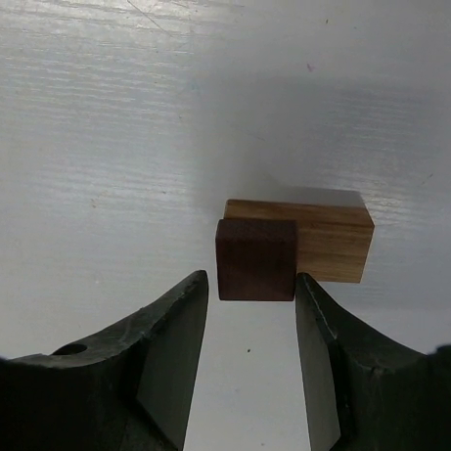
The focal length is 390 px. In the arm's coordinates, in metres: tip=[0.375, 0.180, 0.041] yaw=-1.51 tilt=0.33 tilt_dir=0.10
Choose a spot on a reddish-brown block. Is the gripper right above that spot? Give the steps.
Reddish-brown block: at (254, 249)
Going straight down, the gripper lands at: (249, 281)
Offset right in the image ≈ 0.003 m
Offset up in the image ≈ 0.020 m
Image right, in the arm's axes = (cos(yaw), sin(yaw)) = (cos(-1.51), sin(-1.51)) = (0.061, -0.998)
Image up, in the arm's axes = (-sin(yaw), cos(yaw)) = (0.998, 0.061)
Move = offset right × image right + offset up × image up = 0.003 × (0.061, -0.998) + 0.020 × (0.998, 0.061) = (0.020, -0.002) m
New position = tip + move = (0.375, 0.180) + (0.020, -0.002) = (0.395, 0.178) m
Distance to move = √(0.020² + (-0.002)²) = 0.02010 m
Lined up (within 0.02 m)? 0.02010 ≥ 0.02, so no
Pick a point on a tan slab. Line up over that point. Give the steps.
Tan slab: at (333, 234)
Going straight down, the gripper lands at: (249, 281)
Offset right in the image ≈ 0.033 m
Offset up in the image ≈ 0.013 m
Image right, in the arm's axes = (cos(yaw), sin(yaw)) = (cos(-1.51), sin(-1.51)) = (0.061, -0.998)
Image up, in the arm's axes = (-sin(yaw), cos(yaw)) = (0.998, 0.061)
Move = offset right × image right + offset up × image up = 0.033 × (0.061, -0.998) + 0.013 × (0.998, 0.061) = (0.015, -0.032) m
New position = tip + move = (0.375, 0.180) + (0.015, -0.032) = (0.390, 0.148) m
Distance to move = √(0.015² + (-0.032)²) = 0.035 m
Lined up already (within 0.02 m)? 0.035 ≥ 0.02, so no
